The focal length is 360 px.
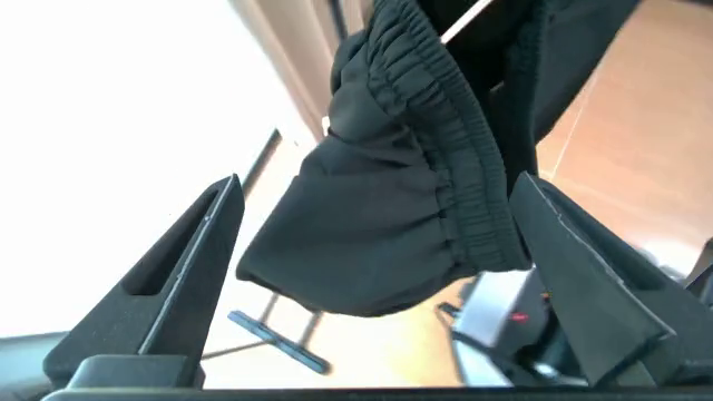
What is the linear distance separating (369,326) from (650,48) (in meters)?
1.355

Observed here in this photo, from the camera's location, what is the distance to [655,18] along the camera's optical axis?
4.151 feet

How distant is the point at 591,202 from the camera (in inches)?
45.39

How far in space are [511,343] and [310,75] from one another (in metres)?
0.910

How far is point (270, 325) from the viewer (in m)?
1.247

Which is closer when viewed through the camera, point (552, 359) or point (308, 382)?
point (552, 359)

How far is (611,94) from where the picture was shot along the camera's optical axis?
123.0 centimetres

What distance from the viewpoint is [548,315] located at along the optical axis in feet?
2.949

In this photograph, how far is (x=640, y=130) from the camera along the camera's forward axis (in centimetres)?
117.3

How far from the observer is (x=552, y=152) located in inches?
48.25

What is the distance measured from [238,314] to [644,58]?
1667mm

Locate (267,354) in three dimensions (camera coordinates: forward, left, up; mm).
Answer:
(1222, 289, -522)

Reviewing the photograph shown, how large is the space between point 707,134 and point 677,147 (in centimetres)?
9.1

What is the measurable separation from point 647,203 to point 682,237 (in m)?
0.128

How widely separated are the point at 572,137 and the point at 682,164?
316 mm

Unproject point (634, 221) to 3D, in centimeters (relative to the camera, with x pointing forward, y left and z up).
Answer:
(110.1, -86.1, -6.3)

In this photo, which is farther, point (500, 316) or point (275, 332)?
point (275, 332)

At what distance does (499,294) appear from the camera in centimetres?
93.2

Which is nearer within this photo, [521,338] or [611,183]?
[521,338]

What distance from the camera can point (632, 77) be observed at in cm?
122.7

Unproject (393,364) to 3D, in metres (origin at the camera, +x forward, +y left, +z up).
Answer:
(1.146, -0.128, -0.521)
